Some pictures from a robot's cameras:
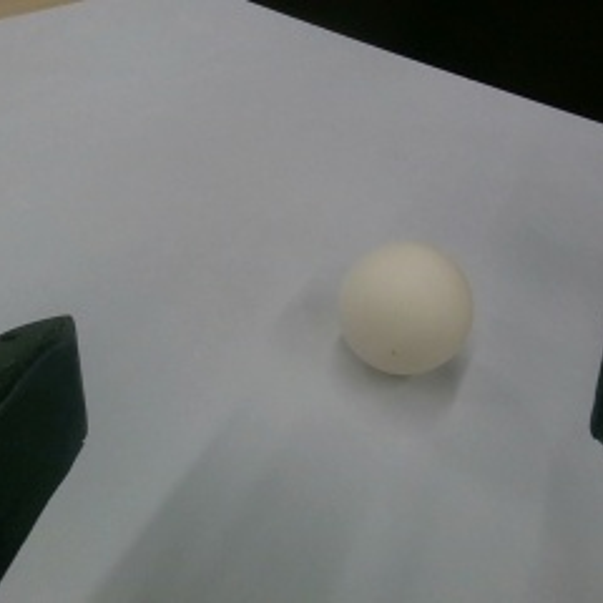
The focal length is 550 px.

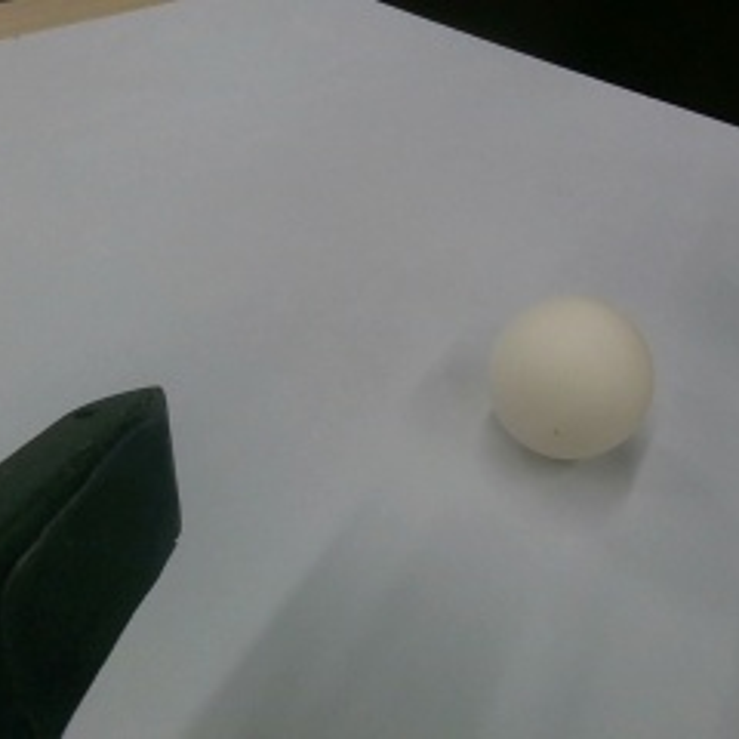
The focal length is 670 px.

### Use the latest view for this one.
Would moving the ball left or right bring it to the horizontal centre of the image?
left

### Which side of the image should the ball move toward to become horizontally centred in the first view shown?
left

